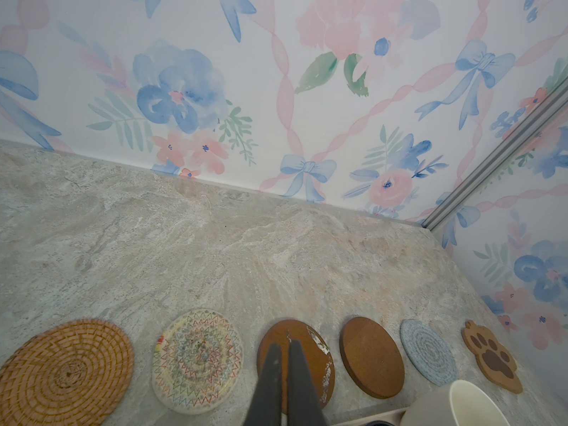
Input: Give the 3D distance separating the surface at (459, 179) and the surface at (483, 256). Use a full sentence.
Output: The actual distance between the surface at (459, 179) and the surface at (483, 256) is close to 8.6 inches.
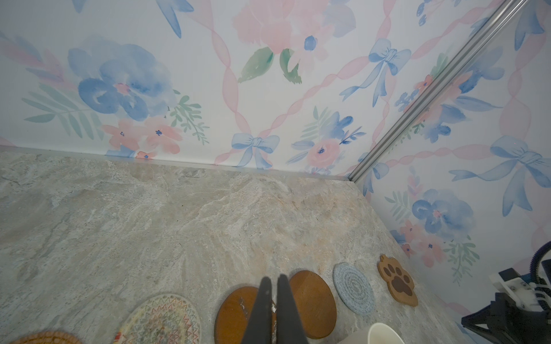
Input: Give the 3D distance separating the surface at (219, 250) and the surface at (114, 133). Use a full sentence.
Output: The actual distance between the surface at (219, 250) and the surface at (114, 133) is close to 12.4 inches.
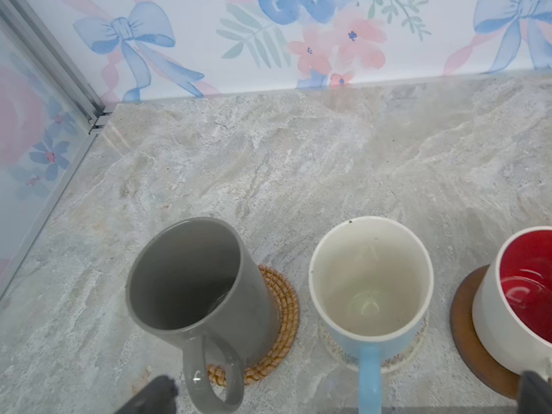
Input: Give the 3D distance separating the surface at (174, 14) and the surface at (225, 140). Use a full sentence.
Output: The actual distance between the surface at (174, 14) and the surface at (225, 140) is close to 7.0 inches.
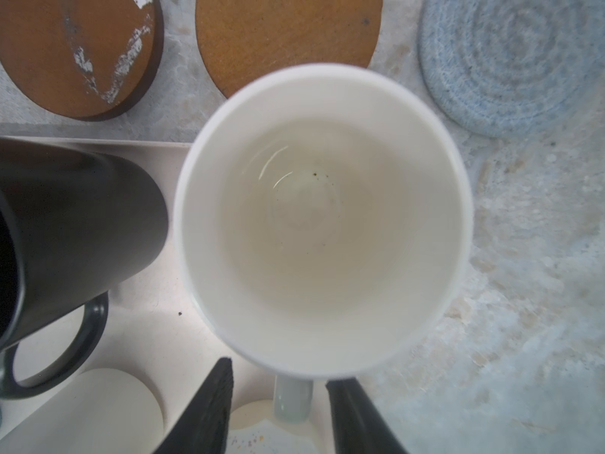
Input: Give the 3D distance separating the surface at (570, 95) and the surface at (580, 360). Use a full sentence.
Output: The actual distance between the surface at (570, 95) and the surface at (580, 360) is close to 6.5 inches.
